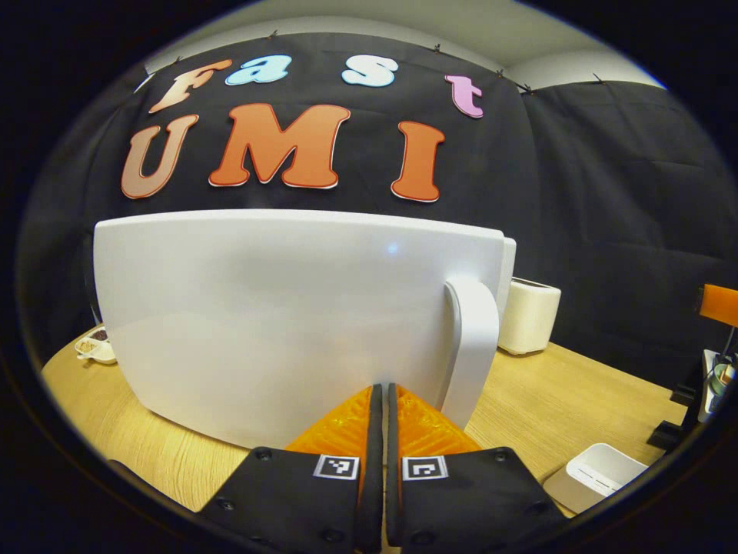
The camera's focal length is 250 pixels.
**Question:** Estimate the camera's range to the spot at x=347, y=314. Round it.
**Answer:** The camera is 5 inches from the spot at x=347, y=314.

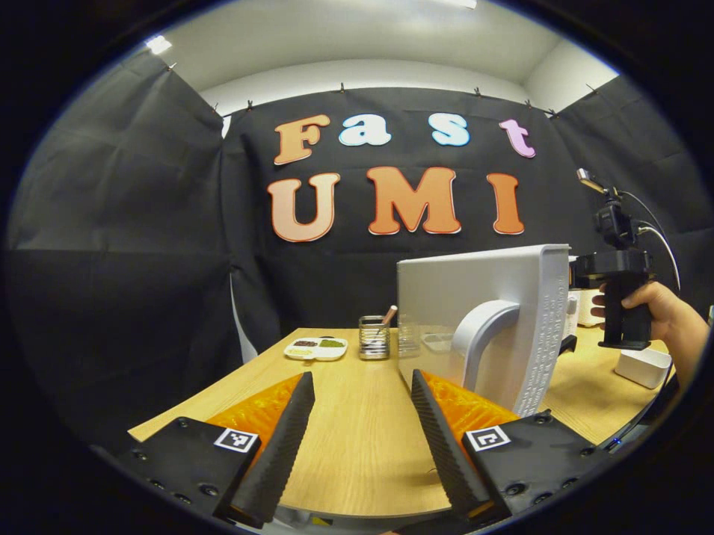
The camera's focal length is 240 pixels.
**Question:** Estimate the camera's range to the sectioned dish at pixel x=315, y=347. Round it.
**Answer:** The camera is 24 inches from the sectioned dish at pixel x=315, y=347.

